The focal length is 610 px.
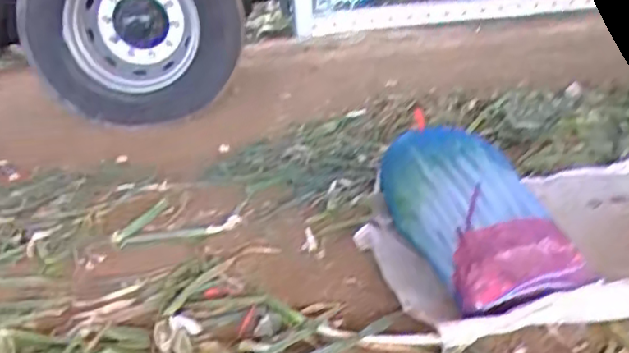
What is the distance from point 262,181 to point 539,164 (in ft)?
3.100

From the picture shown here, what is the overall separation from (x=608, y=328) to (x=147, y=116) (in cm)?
195.2

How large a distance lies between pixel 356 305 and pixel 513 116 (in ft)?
4.224

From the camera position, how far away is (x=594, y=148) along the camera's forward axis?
214.6cm

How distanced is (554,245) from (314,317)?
19.41 inches

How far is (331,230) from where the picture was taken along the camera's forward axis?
5.411 feet

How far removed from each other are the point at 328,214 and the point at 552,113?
1.115 meters

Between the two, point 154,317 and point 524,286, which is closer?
point 524,286

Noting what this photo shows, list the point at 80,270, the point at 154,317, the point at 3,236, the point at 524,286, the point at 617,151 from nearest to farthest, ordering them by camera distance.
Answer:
the point at 524,286, the point at 154,317, the point at 80,270, the point at 3,236, the point at 617,151

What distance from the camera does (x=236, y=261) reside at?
1533mm

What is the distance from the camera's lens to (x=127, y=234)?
62.10 inches

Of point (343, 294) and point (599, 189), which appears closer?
point (343, 294)

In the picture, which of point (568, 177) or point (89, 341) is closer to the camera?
point (89, 341)

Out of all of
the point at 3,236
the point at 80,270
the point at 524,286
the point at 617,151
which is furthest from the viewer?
the point at 617,151

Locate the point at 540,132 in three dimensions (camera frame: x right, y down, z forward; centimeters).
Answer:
(82.5, -16.0, 222.8)

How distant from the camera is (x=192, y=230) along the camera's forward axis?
5.550 ft

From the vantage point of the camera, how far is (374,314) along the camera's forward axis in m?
1.283

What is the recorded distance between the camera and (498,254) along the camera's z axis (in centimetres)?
115.4

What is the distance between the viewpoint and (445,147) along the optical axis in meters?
1.493

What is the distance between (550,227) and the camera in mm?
1166

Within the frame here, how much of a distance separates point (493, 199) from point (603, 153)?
100.2 centimetres

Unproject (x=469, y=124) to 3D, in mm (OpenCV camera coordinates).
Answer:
(600, -202, 2367)

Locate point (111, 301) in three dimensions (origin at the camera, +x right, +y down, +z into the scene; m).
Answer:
(-0.454, 0.280, 1.365)
